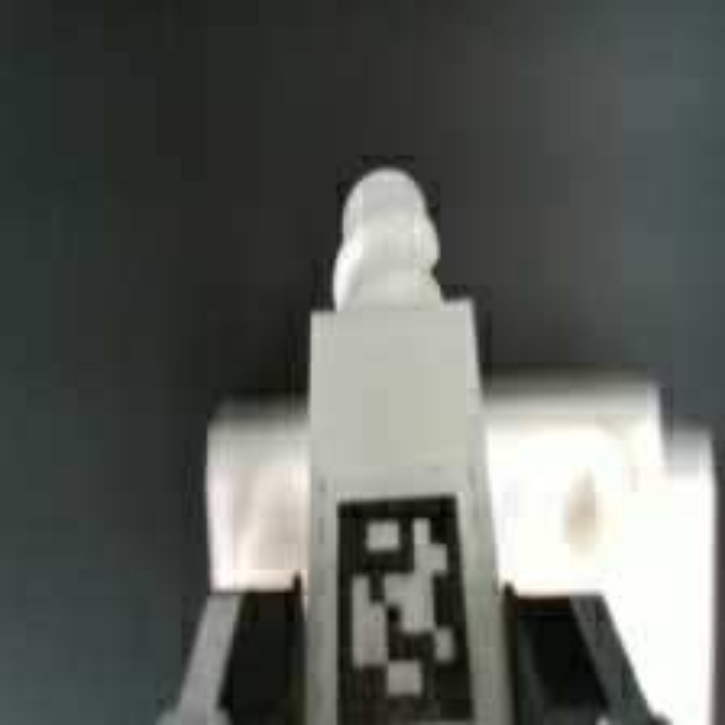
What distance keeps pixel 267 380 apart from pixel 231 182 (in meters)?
0.046

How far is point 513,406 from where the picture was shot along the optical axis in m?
0.204

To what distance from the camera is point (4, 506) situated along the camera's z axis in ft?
0.655

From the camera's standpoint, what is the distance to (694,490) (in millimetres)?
208

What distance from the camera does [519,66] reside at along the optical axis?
0.203m

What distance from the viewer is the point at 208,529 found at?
204 millimetres

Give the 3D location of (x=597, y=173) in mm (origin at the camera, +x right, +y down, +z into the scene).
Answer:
(92, -42, 206)

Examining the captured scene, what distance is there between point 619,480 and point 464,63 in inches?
4.43

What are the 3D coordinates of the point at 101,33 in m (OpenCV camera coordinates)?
(-0.102, -0.070, 0.197)

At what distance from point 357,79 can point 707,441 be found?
16.4 centimetres

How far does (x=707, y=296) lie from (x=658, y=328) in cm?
2.2

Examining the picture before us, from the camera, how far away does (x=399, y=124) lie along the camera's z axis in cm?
20.1

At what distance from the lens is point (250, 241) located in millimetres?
202

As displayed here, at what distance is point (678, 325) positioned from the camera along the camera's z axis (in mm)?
209

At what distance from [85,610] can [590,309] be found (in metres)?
0.212

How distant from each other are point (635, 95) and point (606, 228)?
0.105 ft

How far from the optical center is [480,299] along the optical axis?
0.205 metres

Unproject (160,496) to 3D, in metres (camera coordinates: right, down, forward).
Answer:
(-0.082, 0.031, 0.203)
